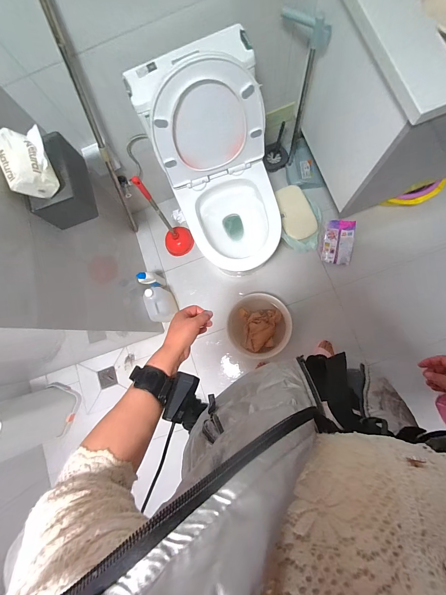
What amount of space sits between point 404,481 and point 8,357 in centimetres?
161.7

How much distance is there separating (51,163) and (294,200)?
36.94 inches

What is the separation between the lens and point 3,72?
71.9 cm

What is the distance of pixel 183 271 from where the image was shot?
1469 mm

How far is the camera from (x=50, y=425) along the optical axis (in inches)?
54.22

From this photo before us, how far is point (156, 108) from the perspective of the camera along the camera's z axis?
2.488ft

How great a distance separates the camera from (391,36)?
24.29 inches

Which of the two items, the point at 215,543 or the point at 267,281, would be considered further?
the point at 267,281

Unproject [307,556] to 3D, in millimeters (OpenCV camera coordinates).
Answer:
(47, 142, 146)

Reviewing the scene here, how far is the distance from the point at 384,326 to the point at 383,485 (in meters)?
1.281

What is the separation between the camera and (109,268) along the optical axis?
1437 millimetres

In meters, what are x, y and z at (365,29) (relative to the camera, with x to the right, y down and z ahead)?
(0.348, -0.655, 0.647)

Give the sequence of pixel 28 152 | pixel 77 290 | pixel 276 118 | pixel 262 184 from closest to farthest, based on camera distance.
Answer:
1. pixel 28 152
2. pixel 262 184
3. pixel 276 118
4. pixel 77 290

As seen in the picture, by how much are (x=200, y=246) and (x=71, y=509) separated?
91.6 centimetres

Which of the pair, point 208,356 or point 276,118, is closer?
point 276,118

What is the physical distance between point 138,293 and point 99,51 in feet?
2.897

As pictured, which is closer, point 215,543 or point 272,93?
point 215,543

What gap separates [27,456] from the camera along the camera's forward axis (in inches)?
49.01

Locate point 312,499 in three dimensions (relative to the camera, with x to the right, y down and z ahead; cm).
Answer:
(5.7, 12.9, 17.0)

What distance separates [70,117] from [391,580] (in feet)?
4.024

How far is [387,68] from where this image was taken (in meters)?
0.623

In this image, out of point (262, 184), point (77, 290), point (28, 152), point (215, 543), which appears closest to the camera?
point (215, 543)

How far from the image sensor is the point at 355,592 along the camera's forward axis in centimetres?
13.6
